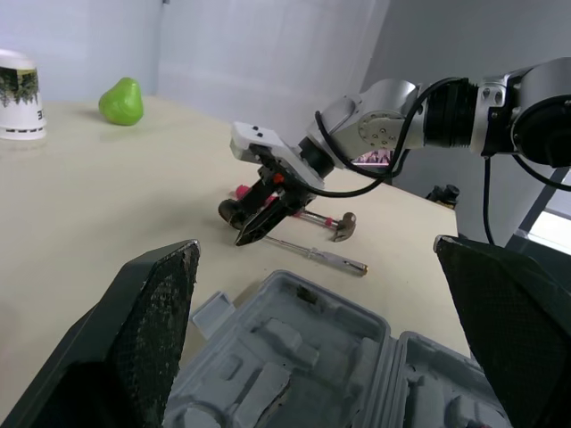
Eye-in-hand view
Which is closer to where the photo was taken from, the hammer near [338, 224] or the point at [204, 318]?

The point at [204, 318].

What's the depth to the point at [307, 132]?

14.9in.

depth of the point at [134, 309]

2.4in.

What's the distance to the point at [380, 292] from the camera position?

14.7in.

